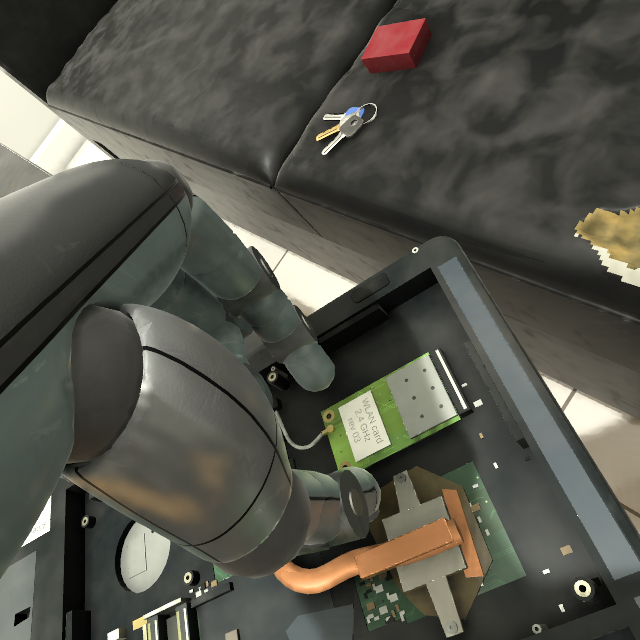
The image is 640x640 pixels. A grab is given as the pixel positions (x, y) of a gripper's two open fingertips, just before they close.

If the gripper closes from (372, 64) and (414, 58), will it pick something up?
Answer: No

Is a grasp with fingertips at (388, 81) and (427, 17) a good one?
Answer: Yes

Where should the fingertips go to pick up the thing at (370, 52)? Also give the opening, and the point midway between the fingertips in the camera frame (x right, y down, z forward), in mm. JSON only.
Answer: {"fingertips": [[370, 85], [408, 19]], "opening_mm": 85, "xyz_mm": [71, -272, 546]}

